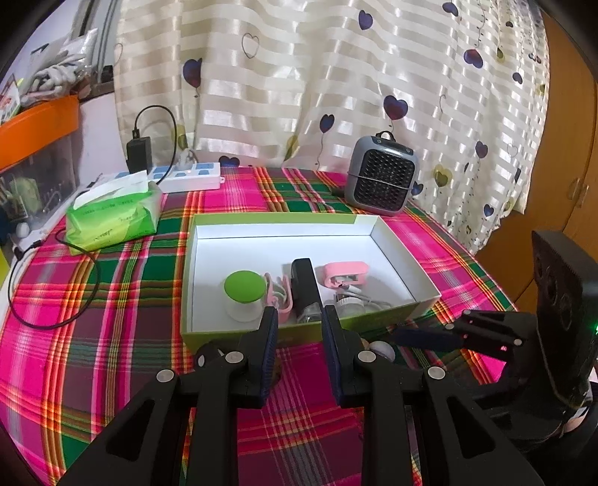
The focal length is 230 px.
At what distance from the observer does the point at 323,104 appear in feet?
1.297

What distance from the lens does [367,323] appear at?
0.186 m

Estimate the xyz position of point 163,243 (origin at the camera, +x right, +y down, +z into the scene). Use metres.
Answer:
(-0.161, -0.012, 0.241)

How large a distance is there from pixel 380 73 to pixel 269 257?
49.6 centimetres

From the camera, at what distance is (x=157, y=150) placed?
365mm

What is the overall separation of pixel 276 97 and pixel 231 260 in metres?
0.350

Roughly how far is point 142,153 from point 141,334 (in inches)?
12.11

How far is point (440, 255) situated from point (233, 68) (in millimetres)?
492

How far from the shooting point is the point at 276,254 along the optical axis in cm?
26.0

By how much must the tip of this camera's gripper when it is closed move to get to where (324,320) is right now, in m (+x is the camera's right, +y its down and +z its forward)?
(0.013, -0.002, -0.021)

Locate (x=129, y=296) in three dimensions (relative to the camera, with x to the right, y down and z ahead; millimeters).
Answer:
(-165, 42, 176)

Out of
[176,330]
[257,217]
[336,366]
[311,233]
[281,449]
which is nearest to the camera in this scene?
[336,366]

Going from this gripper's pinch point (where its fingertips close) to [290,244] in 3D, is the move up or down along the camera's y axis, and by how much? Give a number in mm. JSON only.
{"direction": "up", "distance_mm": 46}

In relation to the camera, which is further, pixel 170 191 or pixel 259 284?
pixel 170 191

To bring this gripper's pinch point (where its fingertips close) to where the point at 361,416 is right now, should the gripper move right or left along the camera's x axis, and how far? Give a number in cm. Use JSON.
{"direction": "right", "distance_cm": 4.8}

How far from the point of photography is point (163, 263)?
21.8cm

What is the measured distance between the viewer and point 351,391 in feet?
0.215

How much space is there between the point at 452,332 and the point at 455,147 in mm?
661

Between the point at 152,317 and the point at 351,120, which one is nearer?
the point at 152,317

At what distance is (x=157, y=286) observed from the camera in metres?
0.194

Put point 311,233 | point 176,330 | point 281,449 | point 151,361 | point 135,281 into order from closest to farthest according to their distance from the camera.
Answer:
point 281,449 → point 151,361 → point 176,330 → point 135,281 → point 311,233

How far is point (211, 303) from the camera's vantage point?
19.4 centimetres

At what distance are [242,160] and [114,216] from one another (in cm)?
31.0

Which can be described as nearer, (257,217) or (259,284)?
(259,284)

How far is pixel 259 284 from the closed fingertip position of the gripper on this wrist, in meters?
0.063

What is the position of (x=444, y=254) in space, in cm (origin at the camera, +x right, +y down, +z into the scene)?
(25.2, 0.2, 34.0)

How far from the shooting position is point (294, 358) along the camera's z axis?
0.170 metres
